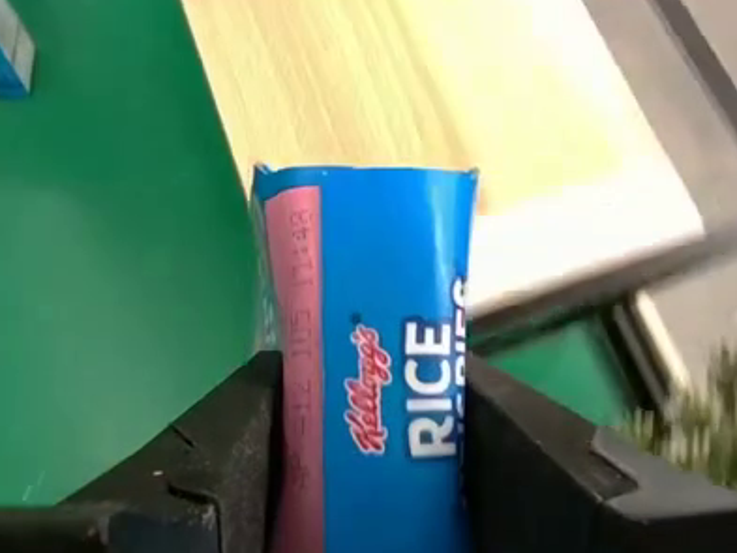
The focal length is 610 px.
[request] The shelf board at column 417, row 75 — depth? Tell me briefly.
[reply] 0.289 m.
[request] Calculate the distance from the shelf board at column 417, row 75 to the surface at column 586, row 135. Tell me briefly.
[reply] Approximately 0.085 m.
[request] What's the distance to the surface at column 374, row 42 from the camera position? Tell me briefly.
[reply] Close to 0.290 m.
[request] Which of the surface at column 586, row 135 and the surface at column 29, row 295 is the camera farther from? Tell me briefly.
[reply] The surface at column 29, row 295, it's more distant.
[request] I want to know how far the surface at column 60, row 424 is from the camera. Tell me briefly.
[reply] Somewhere near 0.353 m.
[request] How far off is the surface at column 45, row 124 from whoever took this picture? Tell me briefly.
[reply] About 0.401 m from the camera.
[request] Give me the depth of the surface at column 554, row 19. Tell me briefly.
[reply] I'd estimate 0.311 m.
